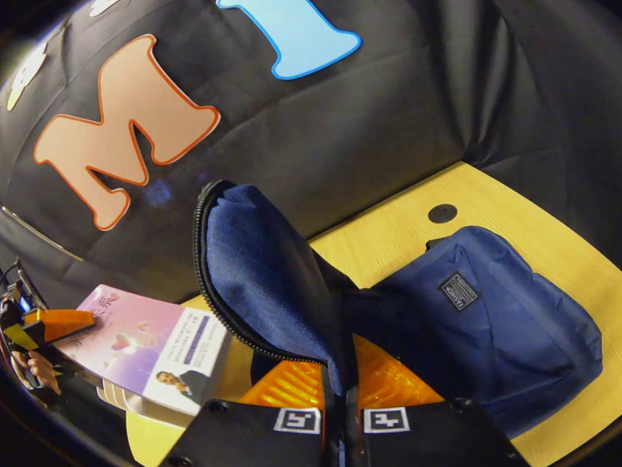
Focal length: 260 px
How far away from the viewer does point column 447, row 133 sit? 41 cm
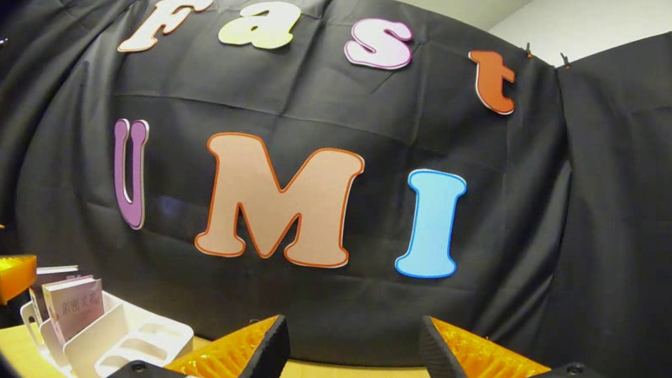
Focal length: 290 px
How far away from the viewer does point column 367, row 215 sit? 65 cm
